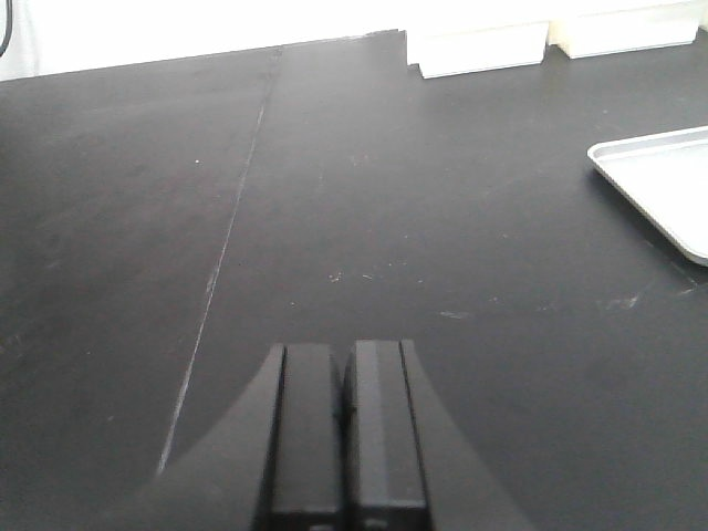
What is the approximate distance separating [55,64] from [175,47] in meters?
0.181

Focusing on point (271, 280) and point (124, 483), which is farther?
point (271, 280)

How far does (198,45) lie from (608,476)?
0.750 metres

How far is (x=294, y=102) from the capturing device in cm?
60.5

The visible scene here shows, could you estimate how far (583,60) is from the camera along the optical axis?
0.586 metres

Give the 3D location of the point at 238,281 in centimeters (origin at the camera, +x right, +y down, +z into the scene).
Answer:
(-7.0, 2.7, 35.9)

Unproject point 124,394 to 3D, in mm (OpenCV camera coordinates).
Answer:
(-118, 82, 294)

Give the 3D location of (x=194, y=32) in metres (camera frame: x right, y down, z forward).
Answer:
(-0.214, -0.297, 0.778)

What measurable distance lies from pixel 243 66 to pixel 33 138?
0.883 feet

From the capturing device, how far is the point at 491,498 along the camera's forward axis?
0.069 meters

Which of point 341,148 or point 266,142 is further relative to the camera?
point 266,142

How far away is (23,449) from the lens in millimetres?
273

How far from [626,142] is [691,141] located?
0.168 ft

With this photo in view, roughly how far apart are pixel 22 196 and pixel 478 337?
1.423 ft

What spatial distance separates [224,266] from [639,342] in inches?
9.99

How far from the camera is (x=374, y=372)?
97 mm

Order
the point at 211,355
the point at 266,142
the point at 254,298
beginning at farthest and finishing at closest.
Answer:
the point at 266,142 → the point at 254,298 → the point at 211,355

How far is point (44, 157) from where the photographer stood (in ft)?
1.869

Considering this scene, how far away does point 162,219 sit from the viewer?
0.436 meters

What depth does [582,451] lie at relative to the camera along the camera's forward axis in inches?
9.20

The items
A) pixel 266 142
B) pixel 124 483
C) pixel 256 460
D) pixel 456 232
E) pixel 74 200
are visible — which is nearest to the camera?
pixel 256 460

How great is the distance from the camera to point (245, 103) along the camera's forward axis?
24.45 inches

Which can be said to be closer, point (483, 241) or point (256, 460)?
point (256, 460)
